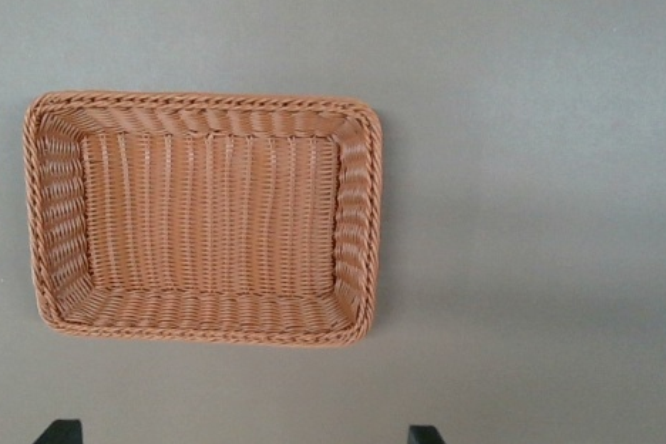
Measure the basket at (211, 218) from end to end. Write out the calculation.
Physical size ≈ 34.4 cm
Edge pixels: (29, 213), (377, 223)
Size in pixels = √((377 − 29)² + (223 − 213)²) = 348 px
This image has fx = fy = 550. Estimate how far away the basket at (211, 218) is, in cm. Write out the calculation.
Depth = focal length × physical size / size in pixels = 550 × 34.4 / 348 = 54.4 cm
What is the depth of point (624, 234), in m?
0.589
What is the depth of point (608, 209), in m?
0.584
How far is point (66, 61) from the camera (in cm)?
57.1
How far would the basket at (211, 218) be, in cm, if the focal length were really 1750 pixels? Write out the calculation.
Depth = focal length × physical size / size in pixels = 1750 × 34.4 / 348 = 173.0 cm
